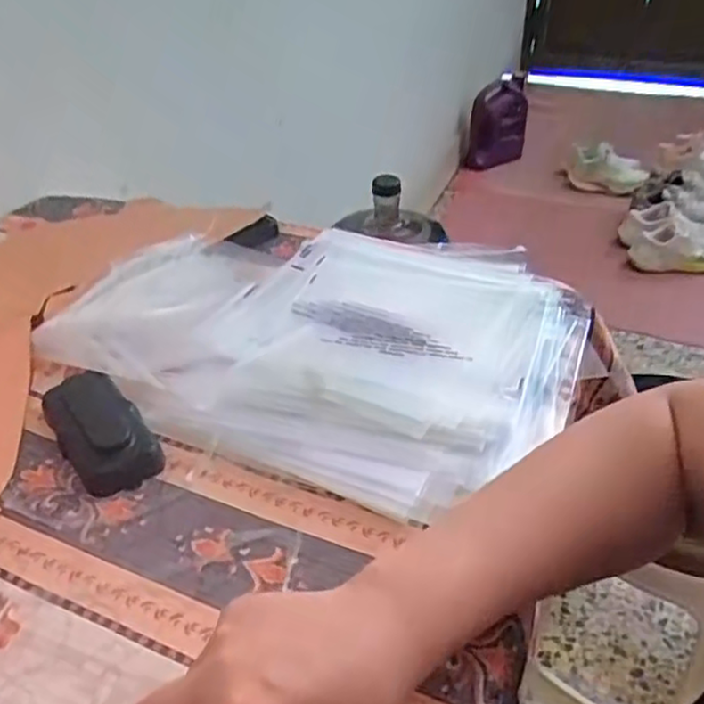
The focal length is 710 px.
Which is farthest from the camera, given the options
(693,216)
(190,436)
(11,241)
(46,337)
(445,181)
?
(445,181)

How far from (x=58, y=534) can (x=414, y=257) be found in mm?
377

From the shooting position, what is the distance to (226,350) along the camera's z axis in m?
0.530

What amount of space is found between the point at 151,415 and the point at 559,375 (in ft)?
0.951

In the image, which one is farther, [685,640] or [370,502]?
[685,640]

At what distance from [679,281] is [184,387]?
1665 millimetres

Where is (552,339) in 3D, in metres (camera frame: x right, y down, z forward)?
(0.151, -0.009, 0.533)

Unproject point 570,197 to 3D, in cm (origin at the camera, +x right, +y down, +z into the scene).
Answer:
(67.2, -47.5, 217.6)

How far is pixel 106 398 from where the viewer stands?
47.2cm

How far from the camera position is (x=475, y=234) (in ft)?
7.222

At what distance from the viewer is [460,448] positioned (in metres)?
0.442

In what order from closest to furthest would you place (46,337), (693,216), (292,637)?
(292,637) → (46,337) → (693,216)

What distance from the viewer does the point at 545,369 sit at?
1.680 feet

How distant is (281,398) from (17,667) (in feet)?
0.713

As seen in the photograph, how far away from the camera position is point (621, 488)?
0.353m

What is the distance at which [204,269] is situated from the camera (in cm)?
58.2

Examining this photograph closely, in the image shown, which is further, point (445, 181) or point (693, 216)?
point (445, 181)

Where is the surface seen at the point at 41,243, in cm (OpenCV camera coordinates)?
(-30.6, -10.7, 69.9)

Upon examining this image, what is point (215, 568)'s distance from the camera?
1.311 ft

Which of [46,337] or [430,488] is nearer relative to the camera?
[430,488]

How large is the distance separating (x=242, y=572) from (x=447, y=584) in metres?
0.138

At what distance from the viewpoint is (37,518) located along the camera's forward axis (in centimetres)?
42.8

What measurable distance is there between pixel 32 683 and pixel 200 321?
0.894 feet
